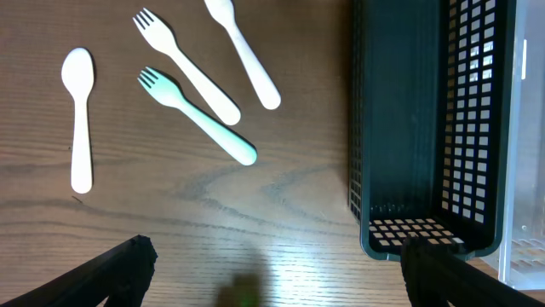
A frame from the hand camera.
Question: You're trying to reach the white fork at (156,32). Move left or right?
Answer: left

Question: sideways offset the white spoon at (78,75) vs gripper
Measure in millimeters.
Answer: 215 millimeters to the left

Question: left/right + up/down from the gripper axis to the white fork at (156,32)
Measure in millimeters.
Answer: 128 millimeters to the left, then 59 millimeters up

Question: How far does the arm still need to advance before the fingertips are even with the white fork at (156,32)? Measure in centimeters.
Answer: about 25.4 centimeters

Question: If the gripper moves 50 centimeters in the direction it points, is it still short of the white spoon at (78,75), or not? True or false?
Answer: false

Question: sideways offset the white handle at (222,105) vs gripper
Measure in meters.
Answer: 0.058 meters to the left

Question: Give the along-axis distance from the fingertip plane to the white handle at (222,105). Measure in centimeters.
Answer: about 22.9 centimeters

